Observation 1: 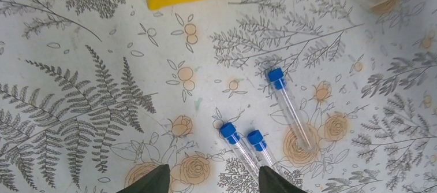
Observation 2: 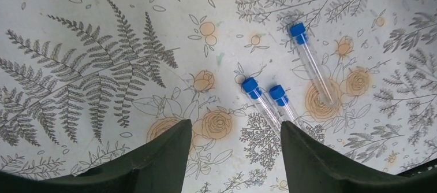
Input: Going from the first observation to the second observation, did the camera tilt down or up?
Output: down
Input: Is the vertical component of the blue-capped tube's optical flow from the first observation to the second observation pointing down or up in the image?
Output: up
